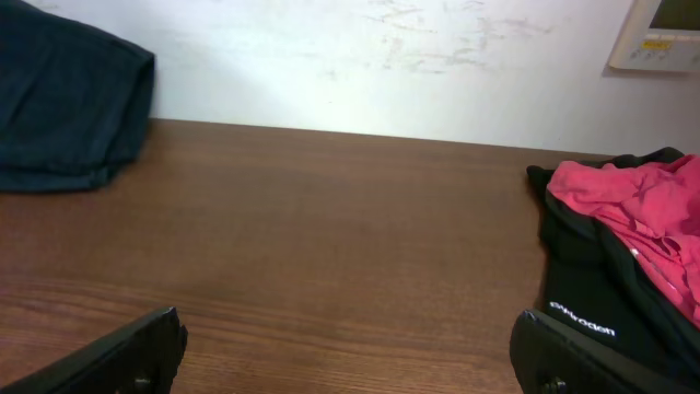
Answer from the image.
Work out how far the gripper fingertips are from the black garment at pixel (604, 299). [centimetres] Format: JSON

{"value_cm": 32.9}

